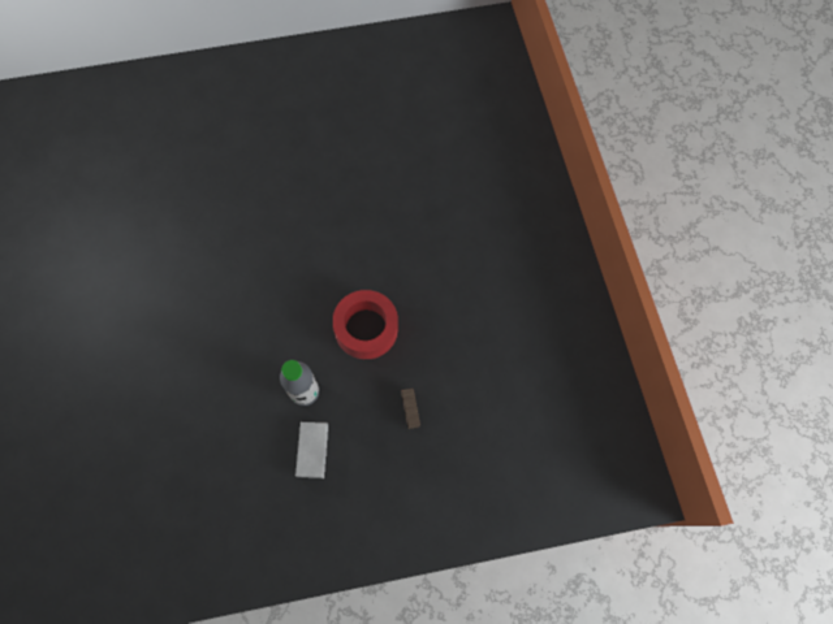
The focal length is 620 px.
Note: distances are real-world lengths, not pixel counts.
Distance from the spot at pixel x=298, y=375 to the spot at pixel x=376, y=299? 23.1 centimeters
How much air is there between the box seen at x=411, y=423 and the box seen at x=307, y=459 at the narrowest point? 13.6 centimeters
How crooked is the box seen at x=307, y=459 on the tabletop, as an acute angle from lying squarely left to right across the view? 88 degrees
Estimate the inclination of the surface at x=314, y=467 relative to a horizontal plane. 0 degrees
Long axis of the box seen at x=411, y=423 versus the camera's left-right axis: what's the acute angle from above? 79 degrees
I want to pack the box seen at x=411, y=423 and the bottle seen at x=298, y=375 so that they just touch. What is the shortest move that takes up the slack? 14.7 centimeters
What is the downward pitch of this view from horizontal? 70 degrees
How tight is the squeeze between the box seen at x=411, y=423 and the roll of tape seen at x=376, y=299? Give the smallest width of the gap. 7.9 centimeters
